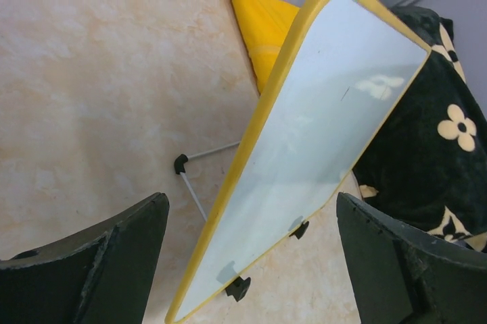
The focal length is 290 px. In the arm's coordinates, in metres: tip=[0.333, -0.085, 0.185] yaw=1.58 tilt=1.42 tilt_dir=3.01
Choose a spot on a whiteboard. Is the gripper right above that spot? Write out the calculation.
Whiteboard: at (352, 57)
Where the gripper would land: (218, 212)
Offset right in the picture ≈ 0.034 m
Offset up in the picture ≈ 0.086 m
Picture right, in the arm's axes = (cos(yaw), sin(yaw)) = (cos(1.58), sin(1.58)) = (-0.009, 1.000)
Picture up, in the arm's axes = (-sin(yaw), cos(yaw)) = (-1.000, -0.009)
Move = offset right · picture right + offset up · picture up = 0.034 · (-0.009, 1.000) + 0.086 · (-1.000, -0.009) = (-0.086, 0.033) m
Target = tip + move = (0.333, -0.085) + (-0.086, 0.033) = (0.247, -0.052) m
Distance to move = √((-0.086)² + 0.033²) = 0.092 m
Lined up (within 0.02 m)? 0.092 ≥ 0.02, so no
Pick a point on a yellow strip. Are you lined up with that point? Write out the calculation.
Yellow strip: at (306, 20)
Where the gripper would land: (218, 212)
Offset right in the picture ≈ -0.029 m (measured in the arm's xy plane; from this camera angle, the point appears right of the landing spot)
Offset up in the picture ≈ 0.049 m
Picture right, in the arm's axes = (cos(yaw), sin(yaw)) = (cos(1.58), sin(1.58)) = (-0.009, 1.000)
Picture up, in the arm's axes = (-sin(yaw), cos(yaw)) = (-1.000, -0.009)
Move = offset right · picture right + offset up · picture up = -0.029 · (-0.009, 1.000) + 0.049 · (-1.000, -0.009) = (-0.049, -0.029) m
Target = tip + move = (0.333, -0.085) + (-0.049, -0.029) = (0.284, -0.114) m
Distance to move = √((-0.049)² + (-0.029)²) = 0.057 m
Lined up (within 0.02 m)? 0.057 ≥ 0.02, so no
